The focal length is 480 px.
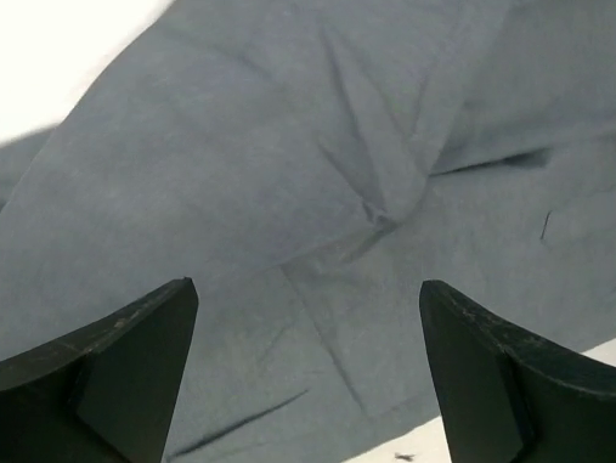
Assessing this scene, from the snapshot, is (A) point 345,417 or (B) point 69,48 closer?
(B) point 69,48

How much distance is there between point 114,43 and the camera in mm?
239

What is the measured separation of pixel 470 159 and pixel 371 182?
62 millimetres

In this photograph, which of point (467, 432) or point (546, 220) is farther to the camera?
point (546, 220)

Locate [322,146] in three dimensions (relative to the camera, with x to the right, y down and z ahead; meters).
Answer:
(0.008, -0.045, 0.254)

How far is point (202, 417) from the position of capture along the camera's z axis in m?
0.268

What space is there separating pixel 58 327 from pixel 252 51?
0.574 feet

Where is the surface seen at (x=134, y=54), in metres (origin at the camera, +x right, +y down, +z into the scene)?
(-0.087, -0.089, 0.241)

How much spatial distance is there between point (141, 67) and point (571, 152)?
251 millimetres

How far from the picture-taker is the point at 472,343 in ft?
0.330

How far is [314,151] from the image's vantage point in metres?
0.253

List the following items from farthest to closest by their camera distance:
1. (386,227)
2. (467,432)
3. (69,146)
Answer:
(386,227), (69,146), (467,432)

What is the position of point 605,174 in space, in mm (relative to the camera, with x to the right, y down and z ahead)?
(187, -36, 291)

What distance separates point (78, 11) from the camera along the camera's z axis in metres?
0.235

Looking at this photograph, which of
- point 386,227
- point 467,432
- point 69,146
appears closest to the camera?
point 467,432

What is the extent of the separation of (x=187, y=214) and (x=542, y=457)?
210 mm

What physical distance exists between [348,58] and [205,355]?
17.9 cm

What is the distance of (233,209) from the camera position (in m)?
0.254

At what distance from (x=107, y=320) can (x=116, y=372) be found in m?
0.016

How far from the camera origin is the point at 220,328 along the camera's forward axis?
26.3 centimetres

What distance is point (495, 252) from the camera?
0.935 feet

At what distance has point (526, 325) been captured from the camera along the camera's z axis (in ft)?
0.973
